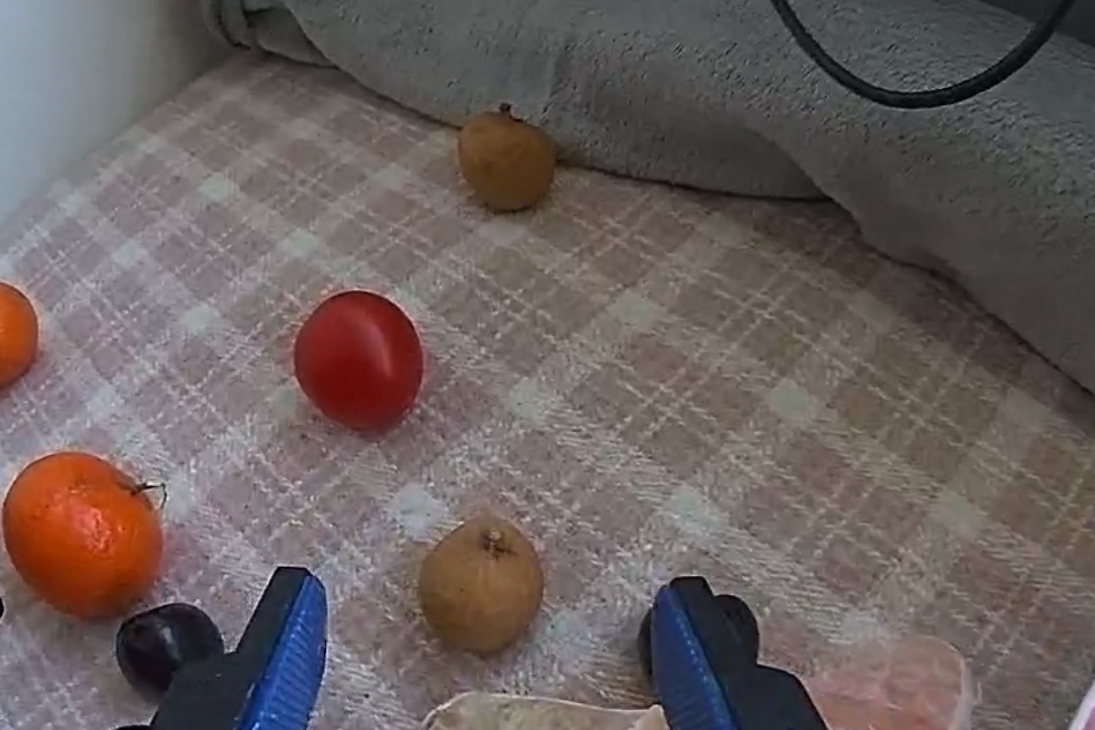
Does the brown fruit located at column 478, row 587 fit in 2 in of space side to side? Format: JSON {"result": true}
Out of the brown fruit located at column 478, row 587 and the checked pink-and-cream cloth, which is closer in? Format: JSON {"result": "brown fruit"}
